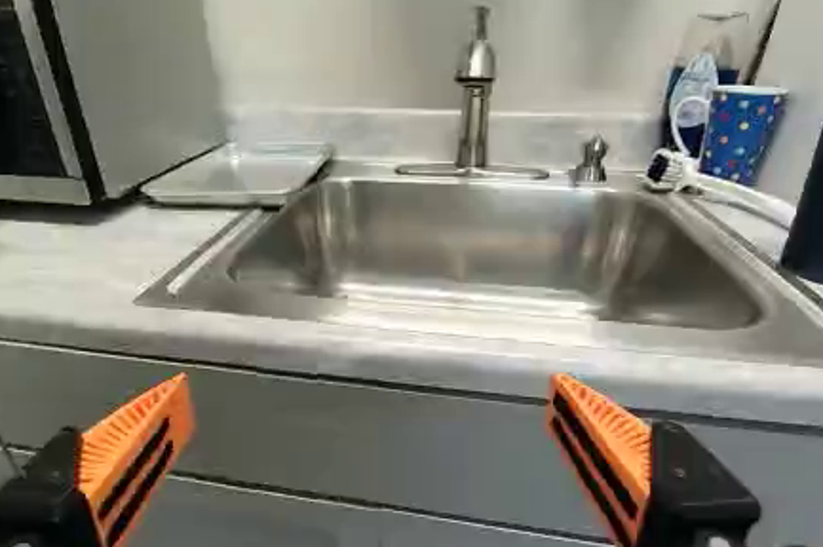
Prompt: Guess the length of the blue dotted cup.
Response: A ruler laid along the blue dotted cup would read about 12.7 cm.

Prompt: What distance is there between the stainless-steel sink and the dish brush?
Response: Measured point to point, the stainless-steel sink and the dish brush are 45.1 cm apart.

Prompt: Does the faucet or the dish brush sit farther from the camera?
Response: Between the faucet and the dish brush, the object deeper in the scene is the faucet.

